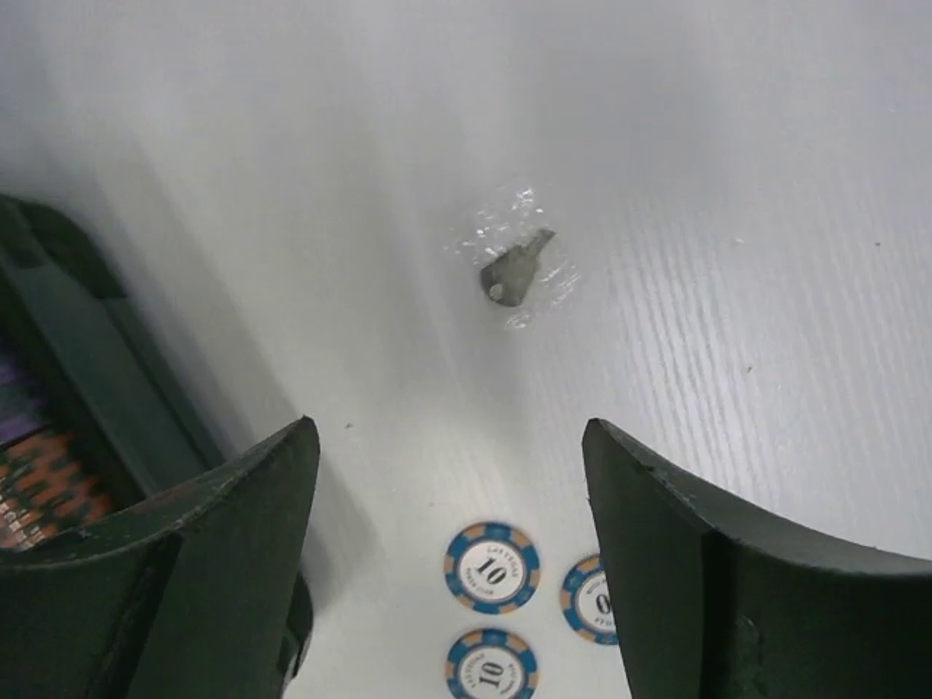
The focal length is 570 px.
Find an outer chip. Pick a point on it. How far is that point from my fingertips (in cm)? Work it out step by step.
Where the fingertips would meet: pixel (451, 431), depth ≈ 14.9 cm
Outer chip: pixel (490, 663), depth ≈ 24.3 cm
Ahead = object depth − fingertip depth = 24.3 − 14.9 = 9.4 cm
Right of the fingertips ≈ 1.4 cm
Down from the fingertips ≈ 11.3 cm
Straight-line distance = √(ahead² + right² + down²) = √(9.4² + 1.4² + 11.3²) = 14.8 cm
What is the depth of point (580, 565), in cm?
23.3
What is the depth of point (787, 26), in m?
0.197
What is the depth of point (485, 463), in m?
0.230
